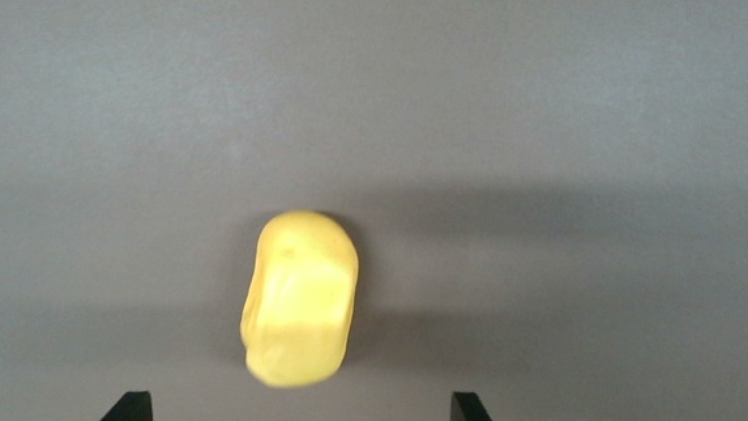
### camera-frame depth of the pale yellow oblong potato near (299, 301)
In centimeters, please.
25.6 cm, roughly.

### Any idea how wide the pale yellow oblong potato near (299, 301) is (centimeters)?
Something like 5.5 cm.

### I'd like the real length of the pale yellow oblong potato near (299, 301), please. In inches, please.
Around 3.7 in, longest side.

